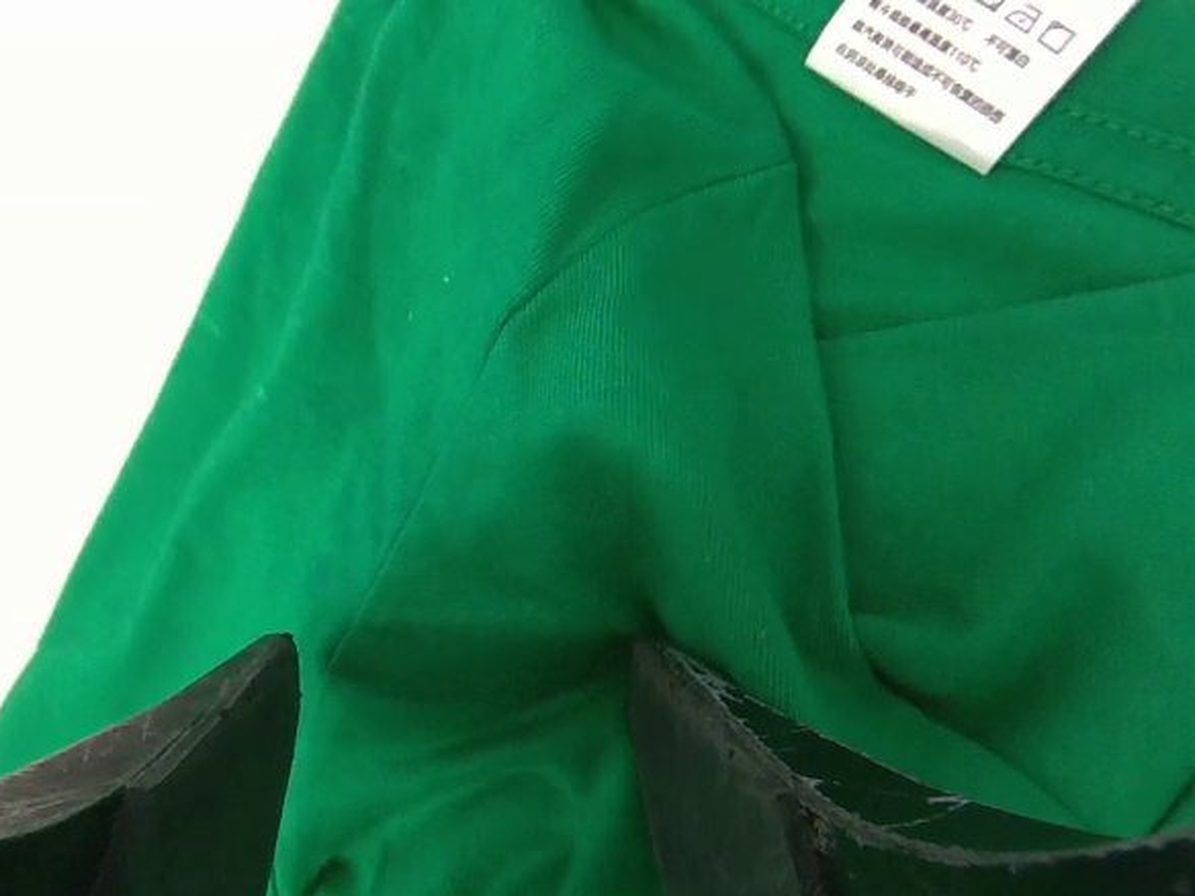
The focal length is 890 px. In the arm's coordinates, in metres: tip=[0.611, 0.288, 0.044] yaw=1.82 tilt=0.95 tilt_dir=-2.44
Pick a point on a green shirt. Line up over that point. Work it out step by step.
Green shirt: pixel (729, 383)
Spot straight below the gripper: (467, 659)
Gap right in the picture ~ 0.042 m
Gap up in the picture ~ 0.044 m
Picture right, in the arm's axes = (cos(yaw), sin(yaw)) = (cos(1.82), sin(1.82)) = (-0.247, 0.969)
Picture up, in the arm's axes = (-sin(yaw), cos(yaw)) = (-0.969, -0.247)
Move = gap right * picture right + gap up * picture up = 0.042 * (-0.247, 0.969) + 0.044 * (-0.969, -0.247) = (-0.053, 0.030) m
Goal = tip + move = (0.611, 0.288) + (-0.053, 0.030) = (0.558, 0.318) m
Length of the move = sqrt((-0.053)**2 + 0.030**2) = 0.061 m
Lined up already (within 0.02 m)? 0.061 >= 0.02, so no
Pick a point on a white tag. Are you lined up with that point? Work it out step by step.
White tag: pixel (958, 66)
Spot straight below the gripper: (467, 659)
Gap right in the picture ~ 0.074 m
Gap up in the picture ~ 0.087 m
Picture right, in the arm's axes = (cos(yaw), sin(yaw)) = (cos(1.82), sin(1.82)) = (-0.247, 0.969)
Picture up, in the arm's axes = (-sin(yaw), cos(yaw)) = (-0.969, -0.247)
Move = gap right * picture right + gap up * picture up = 0.074 * (-0.247, 0.969) + 0.087 * (-0.969, -0.247) = (-0.103, 0.050) m
Goal = tip + move = (0.611, 0.288) + (-0.103, 0.050) = (0.508, 0.338) m
Length of the move = sqrt((-0.103)**2 + 0.050**2) = 0.114 m
Lined up (within 0.02 m)? 0.114 >= 0.02, so no
